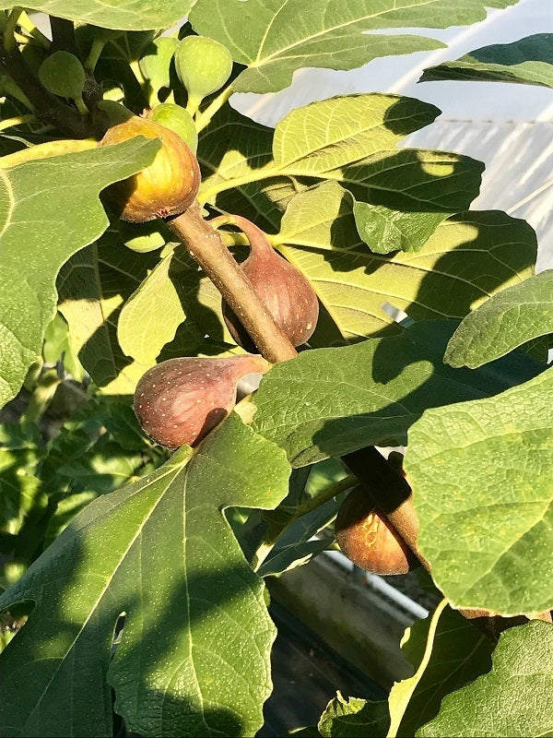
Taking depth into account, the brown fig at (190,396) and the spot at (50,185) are 4.5 in apart.
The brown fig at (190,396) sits 20.5 in from the camera.
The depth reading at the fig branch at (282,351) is 21.4 in.
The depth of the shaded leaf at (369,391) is 19.8 in.
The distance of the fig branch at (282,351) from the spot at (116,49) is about 7.1 in.
